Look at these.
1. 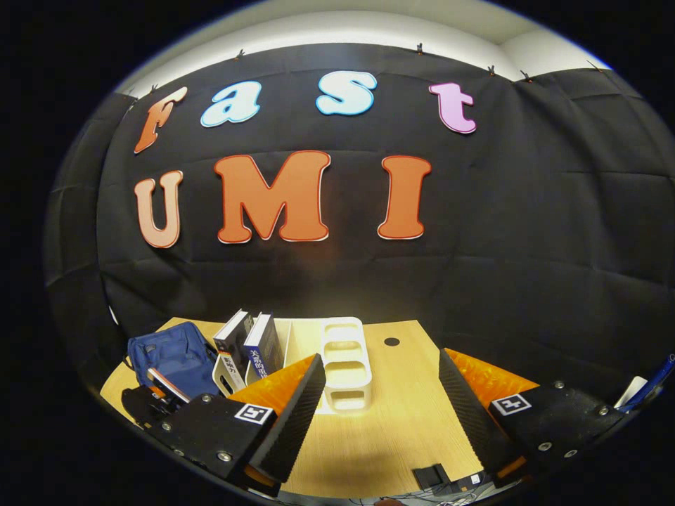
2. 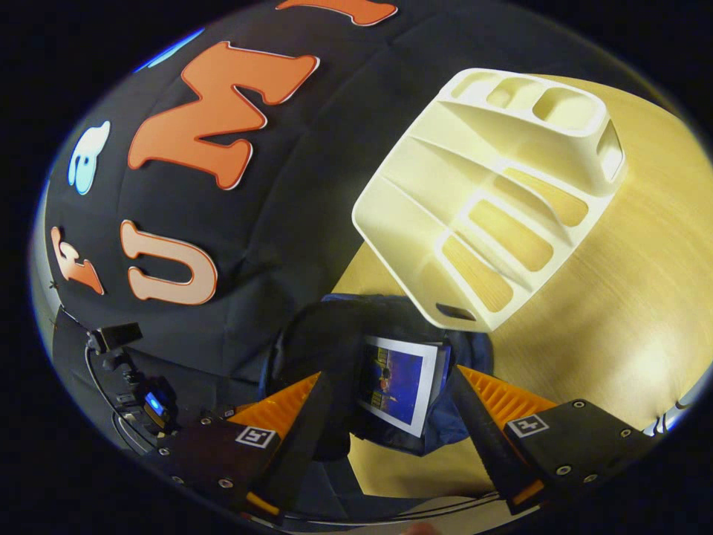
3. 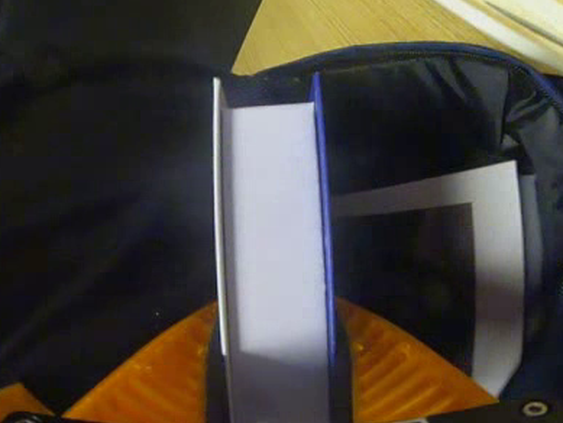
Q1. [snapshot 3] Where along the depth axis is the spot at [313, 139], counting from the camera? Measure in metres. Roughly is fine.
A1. Around 0.14 metres.

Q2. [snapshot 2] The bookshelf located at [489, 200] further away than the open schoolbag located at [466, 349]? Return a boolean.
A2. True

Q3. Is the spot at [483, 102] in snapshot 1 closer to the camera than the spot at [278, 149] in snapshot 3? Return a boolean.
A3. False

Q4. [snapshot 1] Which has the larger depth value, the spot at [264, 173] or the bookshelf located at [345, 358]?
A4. The spot at [264, 173].

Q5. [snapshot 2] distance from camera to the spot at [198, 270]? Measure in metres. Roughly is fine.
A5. Around 0.52 metres.

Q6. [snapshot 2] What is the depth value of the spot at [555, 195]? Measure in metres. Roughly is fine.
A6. Around 0.25 metres.

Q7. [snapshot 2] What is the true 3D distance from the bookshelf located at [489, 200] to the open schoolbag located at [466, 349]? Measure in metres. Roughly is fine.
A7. Around 0.27 metres.

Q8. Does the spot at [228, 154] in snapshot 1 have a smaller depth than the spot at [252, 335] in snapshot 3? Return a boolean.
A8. False

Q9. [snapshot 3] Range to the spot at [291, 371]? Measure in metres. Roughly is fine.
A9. Around 0.13 metres.

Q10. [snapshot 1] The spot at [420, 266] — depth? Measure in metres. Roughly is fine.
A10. Around 0.75 metres.

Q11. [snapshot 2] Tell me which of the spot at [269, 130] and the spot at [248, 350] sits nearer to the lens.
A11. The spot at [269, 130].

